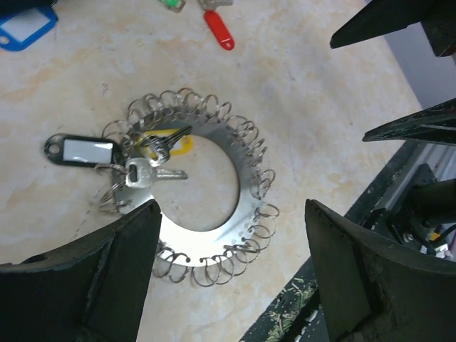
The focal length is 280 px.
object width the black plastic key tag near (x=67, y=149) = 20 mm
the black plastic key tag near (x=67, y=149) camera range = 189 mm
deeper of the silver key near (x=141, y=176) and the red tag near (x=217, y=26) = the red tag
